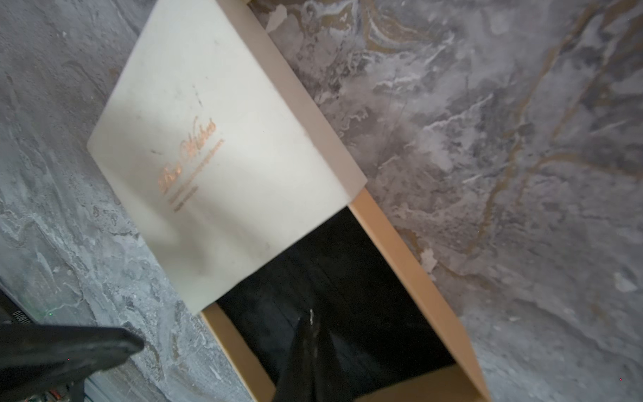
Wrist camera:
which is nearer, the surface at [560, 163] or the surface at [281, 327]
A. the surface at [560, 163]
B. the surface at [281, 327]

A.

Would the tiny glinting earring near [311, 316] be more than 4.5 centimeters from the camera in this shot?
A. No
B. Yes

B.

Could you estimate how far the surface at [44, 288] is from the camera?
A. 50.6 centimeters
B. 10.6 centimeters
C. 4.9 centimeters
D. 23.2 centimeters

D.

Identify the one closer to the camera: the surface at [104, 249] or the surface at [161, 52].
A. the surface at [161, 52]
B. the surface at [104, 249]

A.

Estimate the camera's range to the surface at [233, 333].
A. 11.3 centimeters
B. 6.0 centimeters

A.

